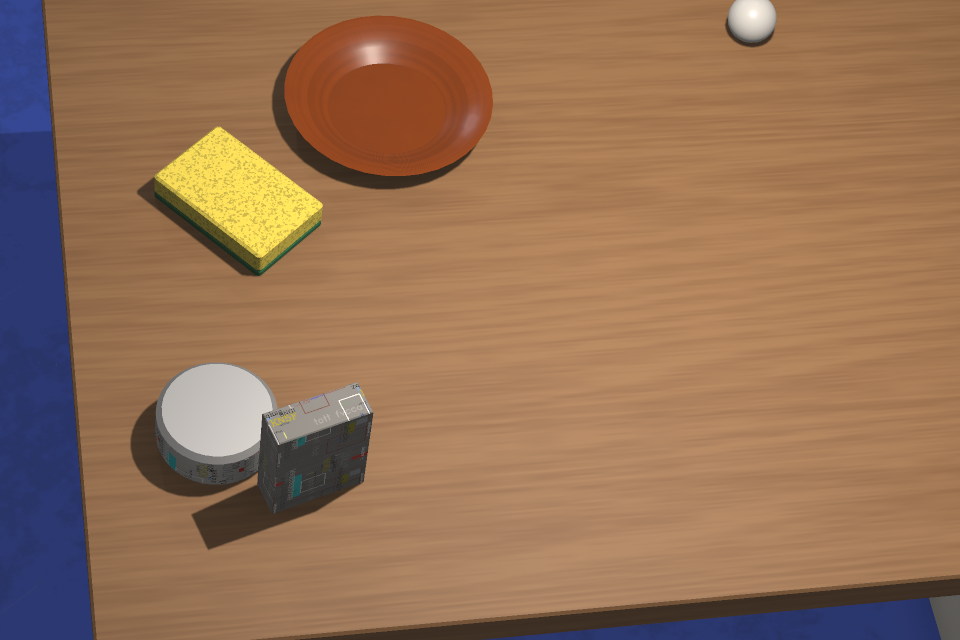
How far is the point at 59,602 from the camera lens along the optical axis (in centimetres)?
241.2

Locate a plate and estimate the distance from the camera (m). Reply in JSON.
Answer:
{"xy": [388, 95], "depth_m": 1.917}

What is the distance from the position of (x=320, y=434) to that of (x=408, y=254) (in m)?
0.245

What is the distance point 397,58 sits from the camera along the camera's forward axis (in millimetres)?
1937

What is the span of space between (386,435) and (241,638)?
0.633 ft

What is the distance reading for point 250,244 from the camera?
1.791 meters

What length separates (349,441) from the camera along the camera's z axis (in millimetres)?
1658

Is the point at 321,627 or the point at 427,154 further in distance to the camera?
the point at 427,154

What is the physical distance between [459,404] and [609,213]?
0.716ft

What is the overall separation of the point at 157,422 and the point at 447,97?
0.394 metres

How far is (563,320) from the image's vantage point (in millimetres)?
1815

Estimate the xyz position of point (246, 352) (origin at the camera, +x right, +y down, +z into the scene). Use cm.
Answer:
(-17.0, 2.4, 176.7)

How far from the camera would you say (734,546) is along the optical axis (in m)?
1.718

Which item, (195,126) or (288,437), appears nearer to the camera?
(288,437)

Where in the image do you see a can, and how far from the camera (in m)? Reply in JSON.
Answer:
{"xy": [213, 422], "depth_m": 1.688}

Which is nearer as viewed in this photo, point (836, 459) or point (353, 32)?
point (836, 459)

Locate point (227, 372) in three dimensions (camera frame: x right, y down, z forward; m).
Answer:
(-0.178, 0.037, 1.713)

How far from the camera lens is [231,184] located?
182.1cm

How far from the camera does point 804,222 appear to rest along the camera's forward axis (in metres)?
1.895
